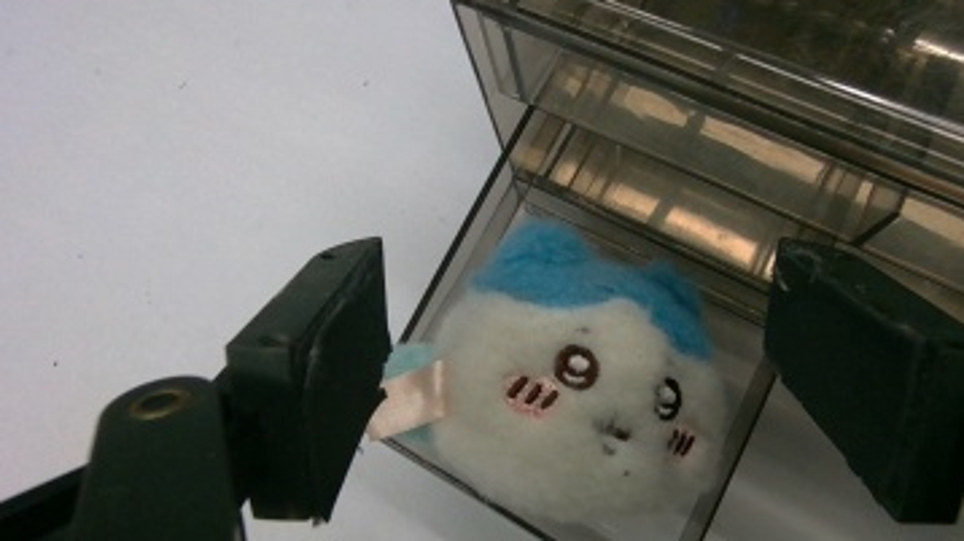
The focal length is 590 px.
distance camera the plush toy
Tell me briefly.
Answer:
Approximately 105 mm.
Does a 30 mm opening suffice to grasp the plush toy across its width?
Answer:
No
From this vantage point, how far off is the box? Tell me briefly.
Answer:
The camera is 87 mm from the box.
